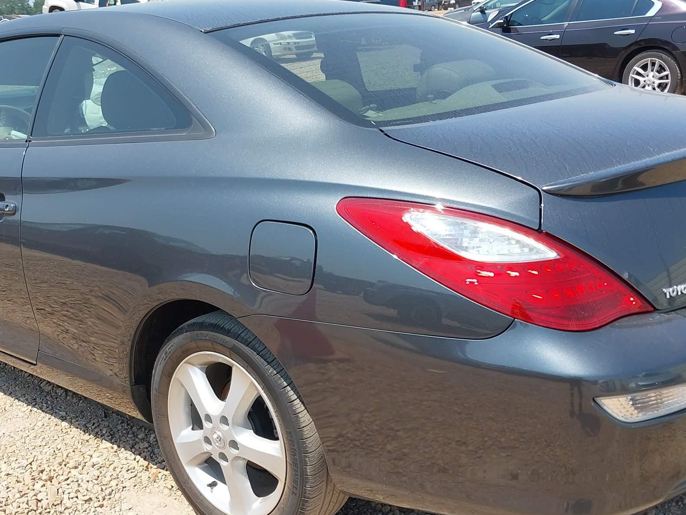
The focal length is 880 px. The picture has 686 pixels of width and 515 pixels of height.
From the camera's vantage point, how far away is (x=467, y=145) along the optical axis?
2241mm

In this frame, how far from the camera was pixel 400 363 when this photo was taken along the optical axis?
2092 millimetres

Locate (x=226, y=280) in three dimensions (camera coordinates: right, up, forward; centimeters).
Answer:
(-31, -6, 238)

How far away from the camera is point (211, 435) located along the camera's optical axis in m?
2.64

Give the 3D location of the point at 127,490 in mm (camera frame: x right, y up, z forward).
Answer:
(-763, -823, 3054)

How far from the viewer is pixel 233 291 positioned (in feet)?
7.75

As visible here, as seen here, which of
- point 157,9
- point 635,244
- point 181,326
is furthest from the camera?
point 157,9

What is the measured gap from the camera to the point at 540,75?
309 cm

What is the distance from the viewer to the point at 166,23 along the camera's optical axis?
2907 millimetres

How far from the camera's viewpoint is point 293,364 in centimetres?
228

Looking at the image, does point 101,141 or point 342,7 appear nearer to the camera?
point 101,141

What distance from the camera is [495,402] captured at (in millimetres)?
1991

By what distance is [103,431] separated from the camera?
351 cm

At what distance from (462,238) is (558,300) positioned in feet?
0.84

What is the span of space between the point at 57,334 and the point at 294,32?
1.32 m

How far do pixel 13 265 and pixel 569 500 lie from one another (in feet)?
6.87

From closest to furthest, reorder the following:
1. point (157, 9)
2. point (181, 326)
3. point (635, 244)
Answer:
point (635, 244) < point (181, 326) < point (157, 9)

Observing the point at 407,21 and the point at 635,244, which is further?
the point at 407,21

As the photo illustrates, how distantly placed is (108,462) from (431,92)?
178 centimetres

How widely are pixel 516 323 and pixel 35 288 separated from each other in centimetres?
183

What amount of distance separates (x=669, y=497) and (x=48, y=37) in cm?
258

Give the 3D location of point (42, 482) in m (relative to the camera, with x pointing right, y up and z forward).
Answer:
(-1.09, -0.82, 3.13)

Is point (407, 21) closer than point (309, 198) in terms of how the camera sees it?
No
